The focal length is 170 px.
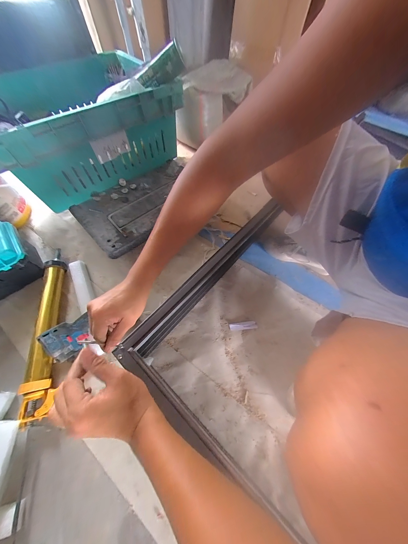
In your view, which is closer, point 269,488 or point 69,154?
point 269,488

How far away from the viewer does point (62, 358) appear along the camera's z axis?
0.464 meters

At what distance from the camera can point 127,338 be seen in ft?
1.304

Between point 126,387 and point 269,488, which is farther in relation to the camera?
point 269,488

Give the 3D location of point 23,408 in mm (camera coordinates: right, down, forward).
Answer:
(-444, 335, 428)

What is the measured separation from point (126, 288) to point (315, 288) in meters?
0.633

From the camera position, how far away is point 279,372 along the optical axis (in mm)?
514

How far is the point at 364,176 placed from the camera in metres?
0.325

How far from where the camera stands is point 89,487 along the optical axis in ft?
1.351

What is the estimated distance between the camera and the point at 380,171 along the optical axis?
12.58 inches

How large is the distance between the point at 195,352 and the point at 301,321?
0.367 meters

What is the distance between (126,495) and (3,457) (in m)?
0.283

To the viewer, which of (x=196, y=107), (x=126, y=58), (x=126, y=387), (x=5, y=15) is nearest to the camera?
(x=126, y=387)

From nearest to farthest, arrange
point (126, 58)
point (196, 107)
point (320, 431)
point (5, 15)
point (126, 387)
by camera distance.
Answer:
point (320, 431), point (126, 387), point (5, 15), point (126, 58), point (196, 107)

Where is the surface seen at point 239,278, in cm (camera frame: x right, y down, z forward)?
(13.4, 2.5, 65.3)

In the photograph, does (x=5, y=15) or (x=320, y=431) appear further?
(x=5, y=15)

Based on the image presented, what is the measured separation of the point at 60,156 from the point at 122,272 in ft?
1.219

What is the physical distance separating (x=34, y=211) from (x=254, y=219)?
90.0 centimetres

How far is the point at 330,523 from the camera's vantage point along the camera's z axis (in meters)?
0.116

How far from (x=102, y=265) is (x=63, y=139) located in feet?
1.234

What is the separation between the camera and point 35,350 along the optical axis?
46.9 cm

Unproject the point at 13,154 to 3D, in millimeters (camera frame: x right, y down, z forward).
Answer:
(-454, -279, 415)

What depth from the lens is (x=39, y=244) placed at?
67.1cm
